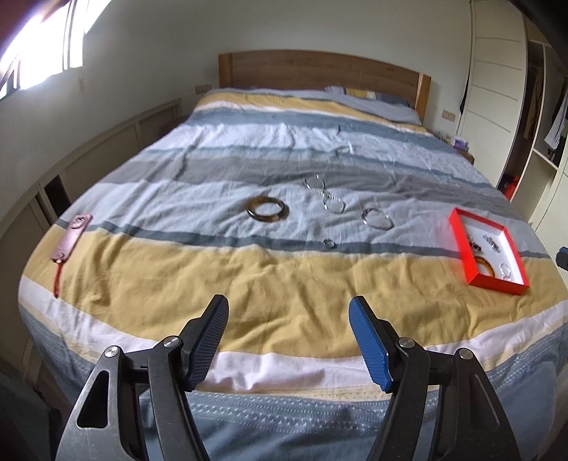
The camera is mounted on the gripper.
Camera distance of the striped bed at [284, 284]? Reply in plain English.

Along the camera's viewing axis, the striped bed at [284, 284] is 298 millimetres out.

Looking at this photo, is the spot at [309, 343] or the spot at [241, 296] farther from where the picture was taken? Reply in plain English.

Of the spot at [309, 343] and the spot at [241, 296], the one sitting further away is the spot at [241, 296].

How far from the camera would you say the spot at [148, 242] is? Reply in plain English.

In this image, the depth of the spot at [148, 242] is roughly 342 millimetres.

Pick the farther one: the spot at [390, 240] or the spot at [346, 282]. Reply in plain English.

Between the spot at [390, 240] and the spot at [346, 282], the one lying at greater depth is the spot at [390, 240].

please estimate depth for the spot at [360, 267]
Reply in plain English.

Measured from the camera, the spot at [360, 267] is 331 millimetres away.

Range to the spot at [236, 121]? Reply in plain English.

By my estimate, the spot at [236, 121] is 975 millimetres from the camera.

Tell me the distance between the striped bed at [284, 284] and the spot at [360, 267]. Reply in plain English.

A string stretched from the striped bed at [284, 284] to the spot at [360, 267] would measure 125 millimetres.

